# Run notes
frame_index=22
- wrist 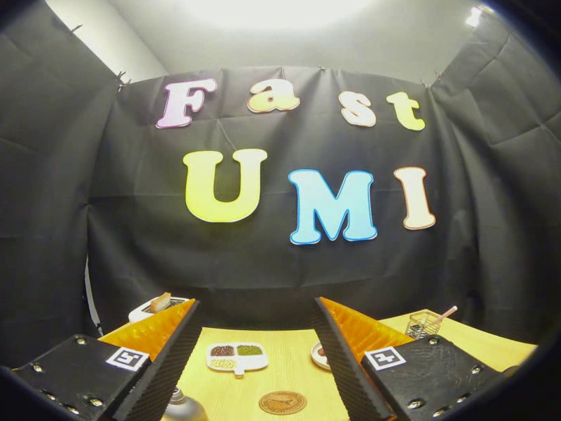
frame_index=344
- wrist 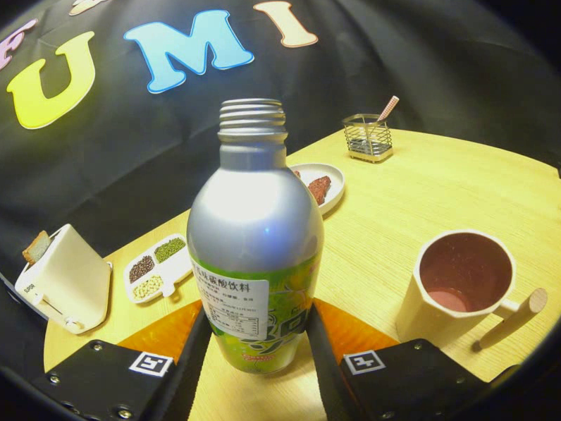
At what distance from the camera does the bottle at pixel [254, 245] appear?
3.2 inches
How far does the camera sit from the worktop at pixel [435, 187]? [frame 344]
13.5 inches
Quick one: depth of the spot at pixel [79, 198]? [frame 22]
27.2 inches
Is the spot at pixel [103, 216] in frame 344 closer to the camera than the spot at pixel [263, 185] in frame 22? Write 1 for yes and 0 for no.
1
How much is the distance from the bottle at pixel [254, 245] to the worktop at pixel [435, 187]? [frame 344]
15.5 inches
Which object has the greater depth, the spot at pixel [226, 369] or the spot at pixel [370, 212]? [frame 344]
The spot at pixel [370, 212]
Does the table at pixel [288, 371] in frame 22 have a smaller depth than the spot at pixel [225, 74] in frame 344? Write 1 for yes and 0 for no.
1
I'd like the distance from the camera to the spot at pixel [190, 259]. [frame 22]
29.4 inches
